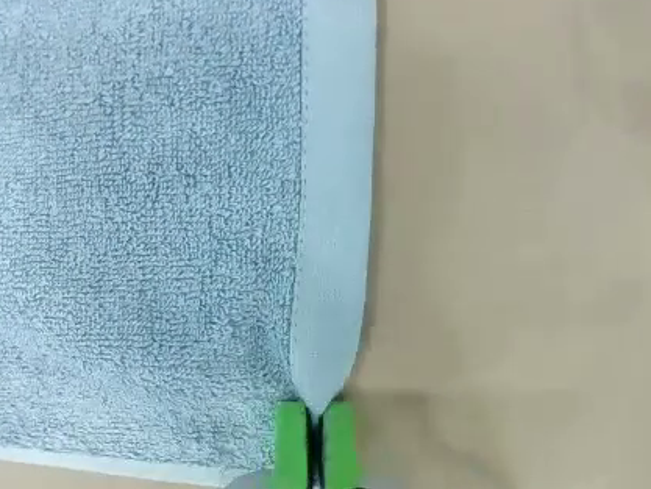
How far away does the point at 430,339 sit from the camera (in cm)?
14.9

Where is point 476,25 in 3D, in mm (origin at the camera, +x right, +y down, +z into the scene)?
(39, -57, 135)

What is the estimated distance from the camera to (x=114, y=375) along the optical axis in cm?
15.3

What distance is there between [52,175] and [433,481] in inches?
5.56

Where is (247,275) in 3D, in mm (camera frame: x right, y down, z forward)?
(-20, 8, 147)

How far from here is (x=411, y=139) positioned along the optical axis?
5.54 inches

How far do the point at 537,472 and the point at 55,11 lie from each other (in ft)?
0.64

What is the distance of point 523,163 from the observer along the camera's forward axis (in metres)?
0.14

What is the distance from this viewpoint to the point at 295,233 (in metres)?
0.14

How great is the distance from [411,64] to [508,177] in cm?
3.8

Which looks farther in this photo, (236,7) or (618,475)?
(618,475)

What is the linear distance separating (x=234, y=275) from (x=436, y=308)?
0.177 ft

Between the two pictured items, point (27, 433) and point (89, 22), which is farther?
point (27, 433)

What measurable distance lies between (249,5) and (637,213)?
118mm

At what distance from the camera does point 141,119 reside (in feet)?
0.46

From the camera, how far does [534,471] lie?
156mm

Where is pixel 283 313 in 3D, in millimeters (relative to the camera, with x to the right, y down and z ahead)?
(-11, 18, 149)

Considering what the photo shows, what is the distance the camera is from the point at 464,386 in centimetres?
15.1

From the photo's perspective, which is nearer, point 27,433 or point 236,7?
point 236,7

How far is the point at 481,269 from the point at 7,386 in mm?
147

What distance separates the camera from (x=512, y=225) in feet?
0.47
